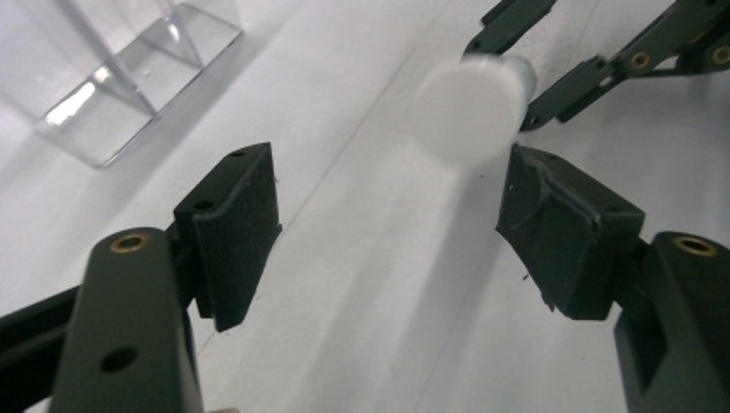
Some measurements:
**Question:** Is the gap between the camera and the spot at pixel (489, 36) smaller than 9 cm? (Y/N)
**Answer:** N

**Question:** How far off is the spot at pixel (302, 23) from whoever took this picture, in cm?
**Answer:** Estimated at 25.3 cm.

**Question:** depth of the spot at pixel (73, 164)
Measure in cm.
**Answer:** Estimated at 20.3 cm.

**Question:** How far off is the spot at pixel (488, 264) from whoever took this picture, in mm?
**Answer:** Maybe 183 mm.

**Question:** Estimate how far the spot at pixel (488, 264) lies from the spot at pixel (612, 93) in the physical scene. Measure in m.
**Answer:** roughly 0.145 m

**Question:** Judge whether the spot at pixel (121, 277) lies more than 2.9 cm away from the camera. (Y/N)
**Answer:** Y

